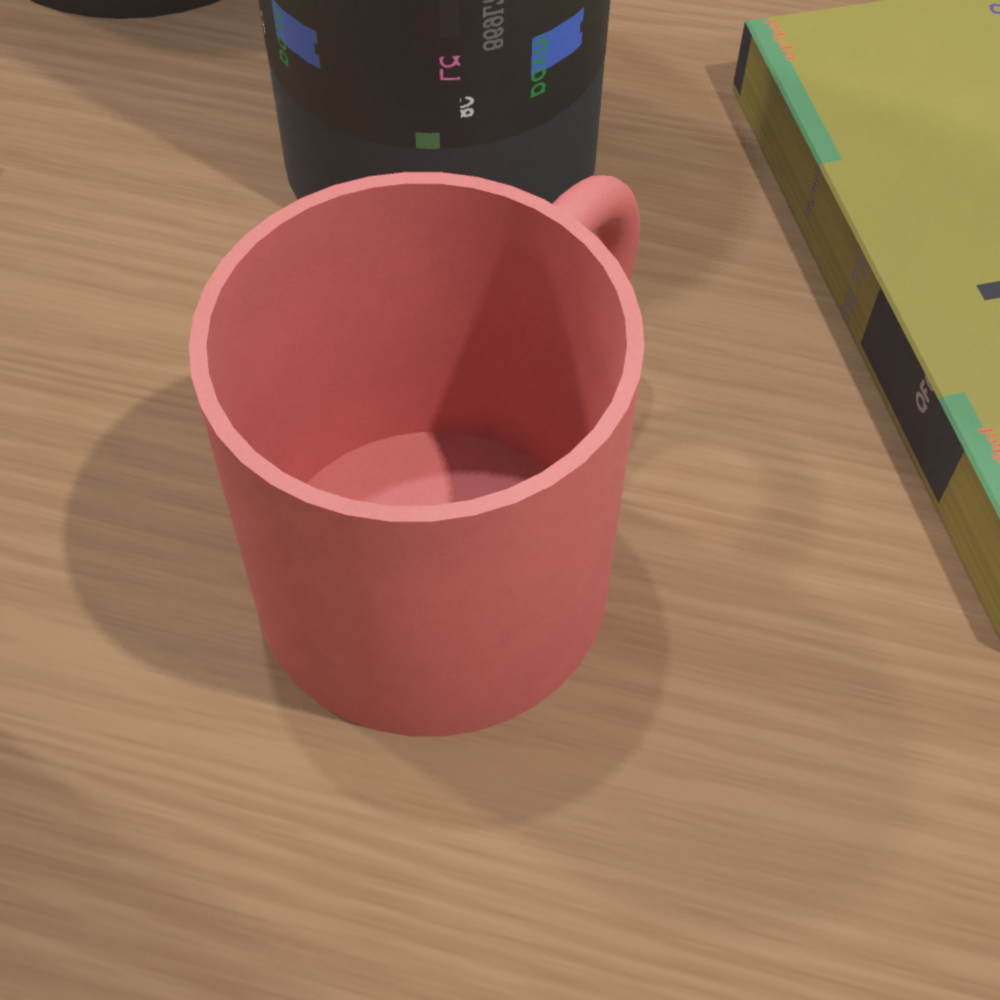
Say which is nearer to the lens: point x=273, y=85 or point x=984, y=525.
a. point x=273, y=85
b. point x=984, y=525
b. point x=984, y=525

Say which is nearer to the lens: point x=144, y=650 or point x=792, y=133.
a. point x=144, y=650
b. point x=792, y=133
a. point x=144, y=650

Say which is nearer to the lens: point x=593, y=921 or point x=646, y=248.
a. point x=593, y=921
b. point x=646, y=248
a. point x=593, y=921

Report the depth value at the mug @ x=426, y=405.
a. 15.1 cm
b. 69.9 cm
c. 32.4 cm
c. 32.4 cm

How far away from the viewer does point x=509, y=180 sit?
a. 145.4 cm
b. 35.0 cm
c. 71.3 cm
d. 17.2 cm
b. 35.0 cm

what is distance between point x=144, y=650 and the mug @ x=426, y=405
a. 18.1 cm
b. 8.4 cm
b. 8.4 cm

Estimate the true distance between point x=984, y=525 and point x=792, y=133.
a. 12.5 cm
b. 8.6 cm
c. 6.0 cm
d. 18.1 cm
a. 12.5 cm

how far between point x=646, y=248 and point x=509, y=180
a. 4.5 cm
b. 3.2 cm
a. 4.5 cm

